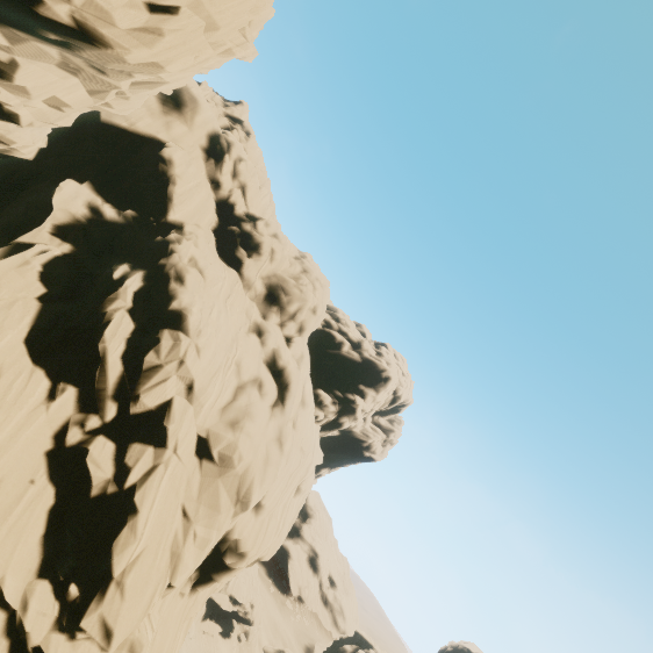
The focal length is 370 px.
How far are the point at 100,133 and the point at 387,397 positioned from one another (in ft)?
143

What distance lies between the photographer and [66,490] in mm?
15669

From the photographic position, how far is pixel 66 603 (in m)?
13.9

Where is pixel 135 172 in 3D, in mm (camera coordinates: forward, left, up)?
(26594, 13752, 11089)

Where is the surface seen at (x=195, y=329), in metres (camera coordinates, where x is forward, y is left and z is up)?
(21.20, 7.43, -0.14)

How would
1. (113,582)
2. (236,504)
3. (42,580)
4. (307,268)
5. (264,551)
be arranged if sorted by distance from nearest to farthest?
(42,580) < (113,582) < (236,504) < (264,551) < (307,268)

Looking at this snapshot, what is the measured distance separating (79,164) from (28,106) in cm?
770

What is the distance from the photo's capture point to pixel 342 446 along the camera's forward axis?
53656mm

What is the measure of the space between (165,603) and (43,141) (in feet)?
87.4

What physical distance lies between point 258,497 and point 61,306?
14282mm

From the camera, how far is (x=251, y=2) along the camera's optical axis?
1398 centimetres

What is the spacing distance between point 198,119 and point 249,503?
3032 centimetres

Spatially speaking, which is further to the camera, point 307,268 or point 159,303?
point 307,268

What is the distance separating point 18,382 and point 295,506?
67.7ft

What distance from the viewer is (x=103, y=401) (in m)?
17.5

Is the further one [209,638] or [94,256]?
[209,638]

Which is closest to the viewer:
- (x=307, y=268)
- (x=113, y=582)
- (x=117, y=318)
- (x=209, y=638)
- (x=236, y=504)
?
(x=113, y=582)

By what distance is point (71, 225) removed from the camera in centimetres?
2118

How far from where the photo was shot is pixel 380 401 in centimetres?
5144

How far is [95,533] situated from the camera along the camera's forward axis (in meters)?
15.5

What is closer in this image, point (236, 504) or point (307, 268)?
point (236, 504)

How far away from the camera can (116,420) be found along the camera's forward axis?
58.6 feet

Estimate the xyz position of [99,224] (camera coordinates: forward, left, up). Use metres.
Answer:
(22.72, 13.88, 6.23)
